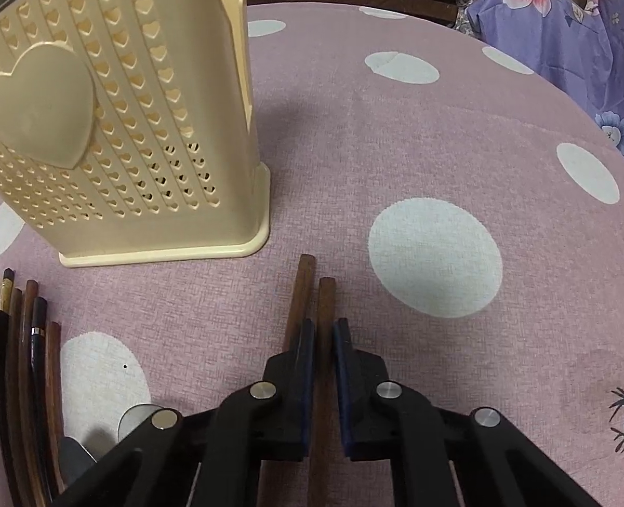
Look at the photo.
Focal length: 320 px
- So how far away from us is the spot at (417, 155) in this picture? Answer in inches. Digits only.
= 7.3
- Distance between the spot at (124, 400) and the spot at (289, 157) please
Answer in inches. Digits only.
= 6.3
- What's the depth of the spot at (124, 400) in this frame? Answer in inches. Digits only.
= 4.5
